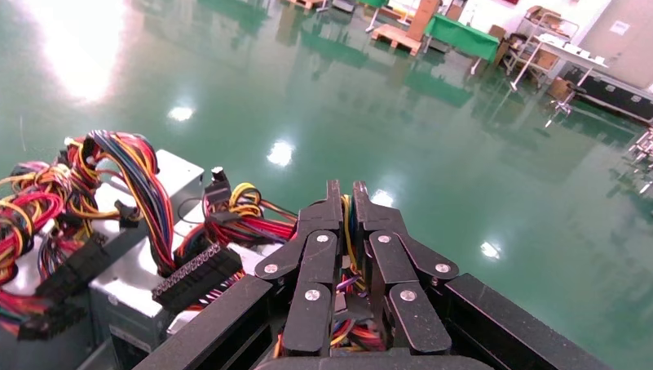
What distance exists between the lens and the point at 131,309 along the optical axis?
286 mm

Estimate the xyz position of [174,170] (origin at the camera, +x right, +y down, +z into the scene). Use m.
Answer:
(-0.175, -0.017, 0.406)

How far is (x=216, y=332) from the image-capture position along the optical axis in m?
0.078

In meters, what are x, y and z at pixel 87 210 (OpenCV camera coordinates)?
(-0.215, 0.023, 0.315)

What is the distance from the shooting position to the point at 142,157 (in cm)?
38.4

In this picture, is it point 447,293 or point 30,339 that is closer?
point 447,293

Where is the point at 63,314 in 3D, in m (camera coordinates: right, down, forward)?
(-0.191, 0.094, 0.253)

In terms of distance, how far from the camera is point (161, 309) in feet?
0.947

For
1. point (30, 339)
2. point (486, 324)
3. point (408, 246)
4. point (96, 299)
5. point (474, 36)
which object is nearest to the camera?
point (486, 324)

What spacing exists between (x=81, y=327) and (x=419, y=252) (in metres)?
0.319

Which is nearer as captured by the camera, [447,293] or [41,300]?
[447,293]

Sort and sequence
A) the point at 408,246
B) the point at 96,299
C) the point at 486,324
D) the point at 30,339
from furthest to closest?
the point at 96,299
the point at 30,339
the point at 408,246
the point at 486,324

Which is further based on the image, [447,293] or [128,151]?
[128,151]

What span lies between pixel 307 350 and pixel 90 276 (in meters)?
0.282

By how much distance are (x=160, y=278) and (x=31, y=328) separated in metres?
0.094

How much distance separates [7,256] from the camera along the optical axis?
24.6 centimetres

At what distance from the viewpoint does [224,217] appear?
28.2 cm

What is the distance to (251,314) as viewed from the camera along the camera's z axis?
8.7 cm

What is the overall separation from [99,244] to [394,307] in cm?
27.9

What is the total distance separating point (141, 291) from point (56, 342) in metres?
0.074

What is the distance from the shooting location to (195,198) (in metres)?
0.411

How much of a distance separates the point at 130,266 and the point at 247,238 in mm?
109

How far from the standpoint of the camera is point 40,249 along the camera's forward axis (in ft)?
0.910
